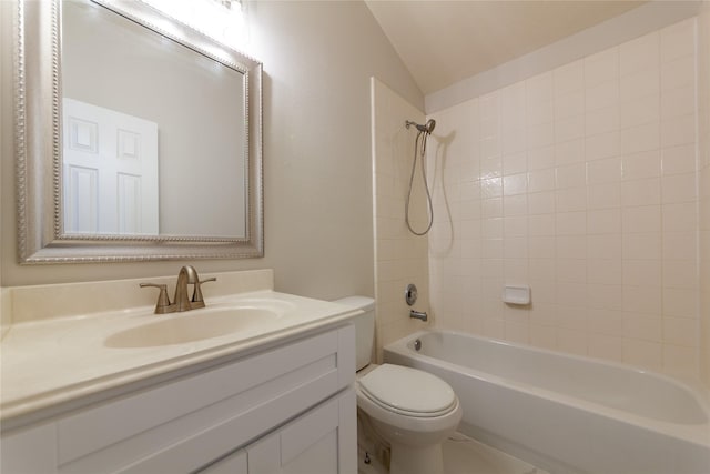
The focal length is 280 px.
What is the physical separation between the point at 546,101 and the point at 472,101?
0.46m

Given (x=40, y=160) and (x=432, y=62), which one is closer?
(x=40, y=160)

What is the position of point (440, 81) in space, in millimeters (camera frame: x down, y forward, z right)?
(-1136, 2061, 629)

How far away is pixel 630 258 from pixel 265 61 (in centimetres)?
201

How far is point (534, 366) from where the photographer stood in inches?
65.8

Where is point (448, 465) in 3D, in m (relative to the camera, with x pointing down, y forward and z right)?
(1.07, 1.32, 0.44)

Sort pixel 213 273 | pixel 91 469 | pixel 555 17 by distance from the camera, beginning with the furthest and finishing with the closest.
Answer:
pixel 555 17 > pixel 213 273 > pixel 91 469

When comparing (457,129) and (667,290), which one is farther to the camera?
(457,129)

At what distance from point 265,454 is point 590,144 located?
6.63 feet

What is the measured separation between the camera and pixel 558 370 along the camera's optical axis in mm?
1604

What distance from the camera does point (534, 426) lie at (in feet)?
3.94

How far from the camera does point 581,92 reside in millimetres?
1581

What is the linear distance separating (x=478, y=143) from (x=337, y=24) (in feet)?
3.78

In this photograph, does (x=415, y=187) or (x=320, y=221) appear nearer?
(x=320, y=221)

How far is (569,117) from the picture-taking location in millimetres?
1619

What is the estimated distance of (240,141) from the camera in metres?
1.11

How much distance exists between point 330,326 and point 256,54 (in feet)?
3.73

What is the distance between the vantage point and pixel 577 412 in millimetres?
1103

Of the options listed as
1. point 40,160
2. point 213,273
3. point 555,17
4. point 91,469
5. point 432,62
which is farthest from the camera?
point 432,62

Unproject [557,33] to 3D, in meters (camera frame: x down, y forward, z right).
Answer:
(-1.17, 1.62, 1.16)

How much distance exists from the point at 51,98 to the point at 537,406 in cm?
195

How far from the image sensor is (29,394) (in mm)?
360

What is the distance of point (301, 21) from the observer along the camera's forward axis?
1.35m
